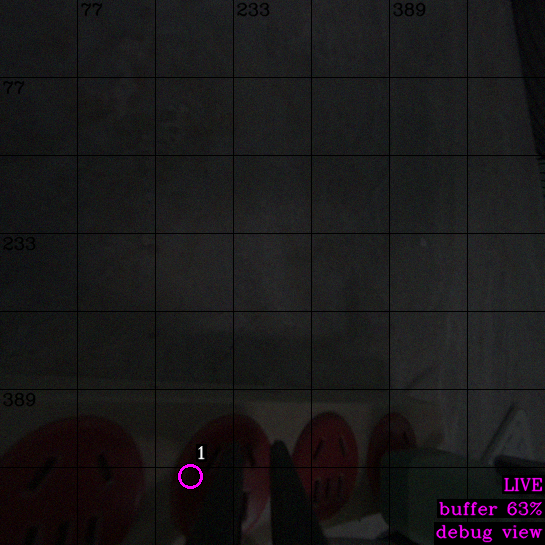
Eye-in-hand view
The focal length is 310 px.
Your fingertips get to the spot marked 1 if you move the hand 19 mm left, 3 mm down and 5 mm back.
